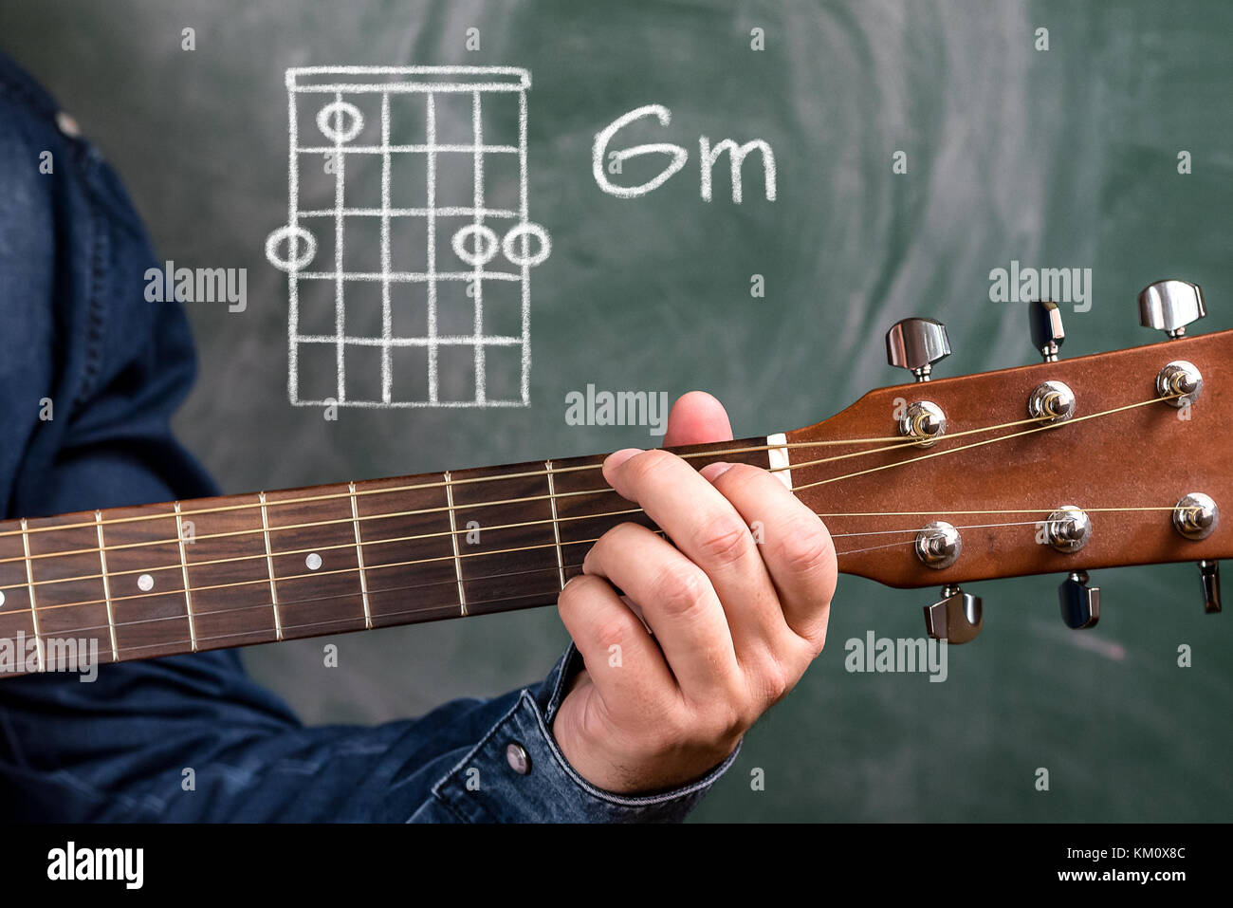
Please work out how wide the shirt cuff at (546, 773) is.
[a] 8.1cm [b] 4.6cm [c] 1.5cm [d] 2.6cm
a
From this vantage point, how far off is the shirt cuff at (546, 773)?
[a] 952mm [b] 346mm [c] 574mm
b
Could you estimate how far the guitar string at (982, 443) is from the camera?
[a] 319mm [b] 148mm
a
